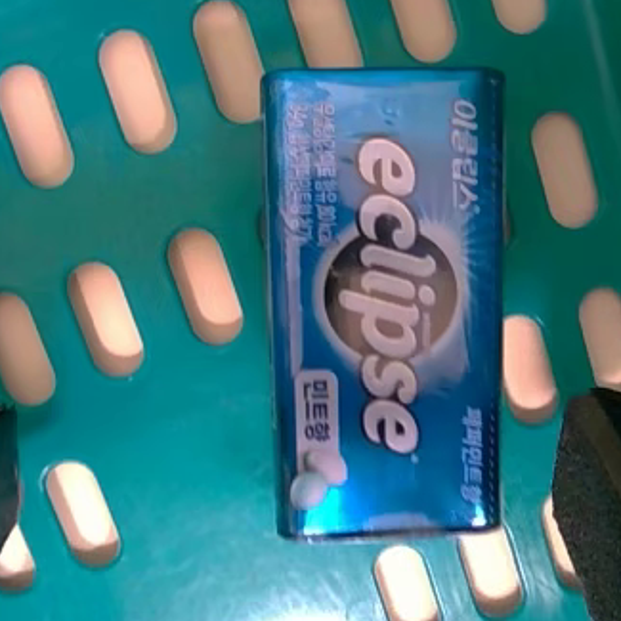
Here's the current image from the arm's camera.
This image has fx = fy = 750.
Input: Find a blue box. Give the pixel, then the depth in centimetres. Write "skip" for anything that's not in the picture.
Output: (386, 128), 11.2 cm
